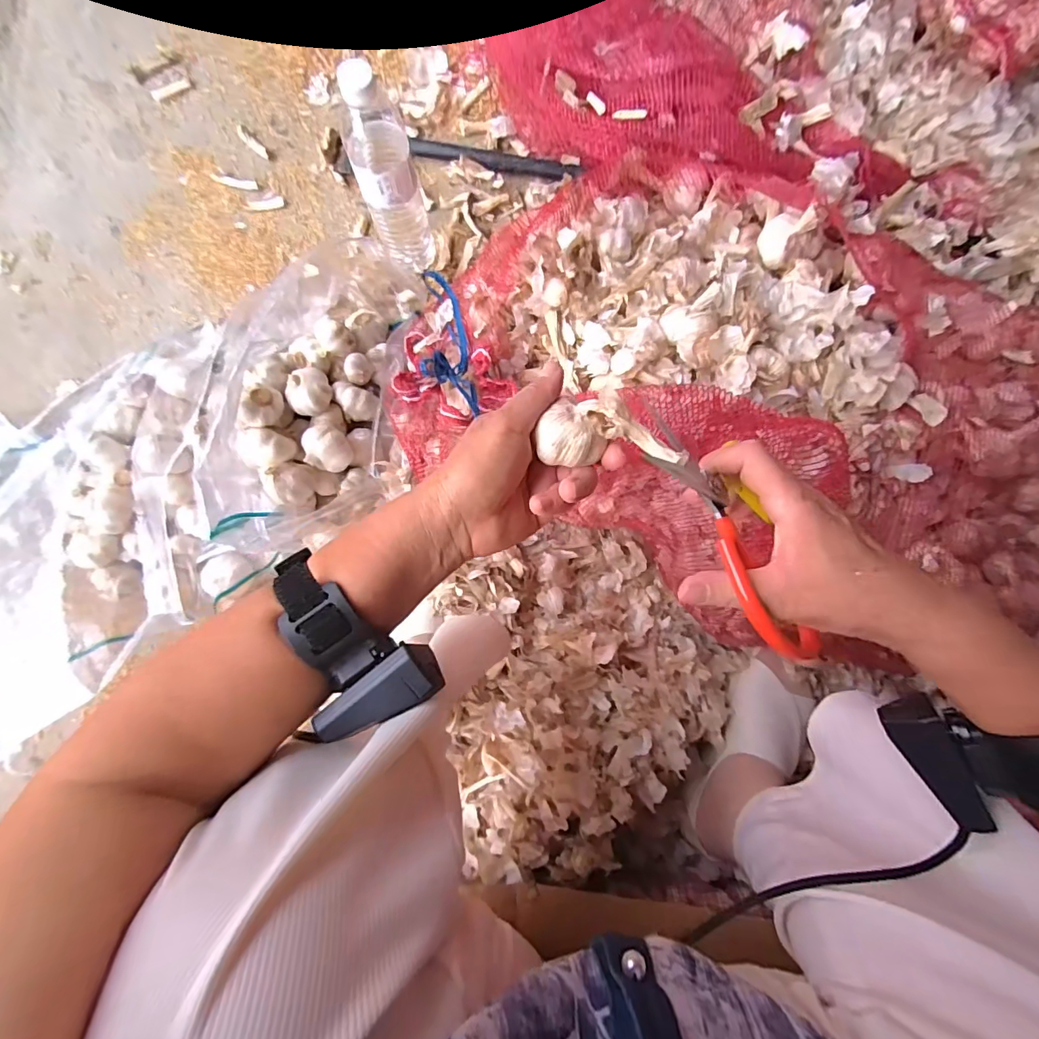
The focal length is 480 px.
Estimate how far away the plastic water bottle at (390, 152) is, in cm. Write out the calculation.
Endpoints: (345, 59), (420, 272)
Real size ≈ 24.3 cm
Apparent size = √((420 - 345)² + (272 - 59)²) = 226 px
Distance = focal length · real size / apparent size = 480 · 24.3 / 226 = 51.6 cm
